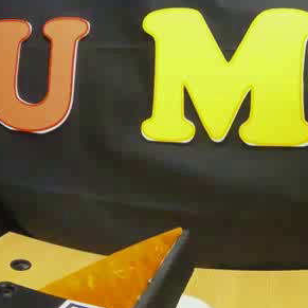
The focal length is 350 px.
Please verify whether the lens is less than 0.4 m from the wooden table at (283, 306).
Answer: No.
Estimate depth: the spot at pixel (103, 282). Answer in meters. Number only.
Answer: 0.109
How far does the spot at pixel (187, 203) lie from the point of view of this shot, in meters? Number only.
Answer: 0.694
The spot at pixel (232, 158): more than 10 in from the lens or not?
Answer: Yes.
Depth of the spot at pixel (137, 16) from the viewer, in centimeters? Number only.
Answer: 63.7
